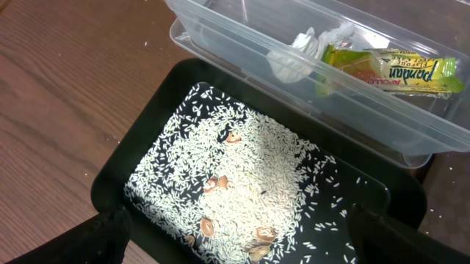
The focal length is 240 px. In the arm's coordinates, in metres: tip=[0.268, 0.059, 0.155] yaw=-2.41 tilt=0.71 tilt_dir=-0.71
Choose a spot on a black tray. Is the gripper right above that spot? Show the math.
Black tray: pixel (193, 72)
Going straight down, the gripper lands at: (252, 202)
Error right in the picture ~ -0.066 m
Error up in the picture ~ 0.142 m
Picture right, in the arm's axes = (cos(yaw), sin(yaw)) = (cos(-2.41), sin(-2.41)) = (-0.744, -0.668)
Picture up, in the arm's axes = (-sin(yaw), cos(yaw)) = (0.668, -0.744)
Move = error right * picture right + error up * picture up = -0.066 * (-0.744, -0.668) + 0.142 * (0.668, -0.744) = (0.144, -0.062) m
New position = tip + move = (0.268, 0.059) + (0.144, -0.062) = (0.412, -0.003) m
Distance to move = sqrt(0.144**2 + (-0.062)**2) = 0.157 m
Lined up (within 0.02 m)? 0.157 >= 0.02, so no
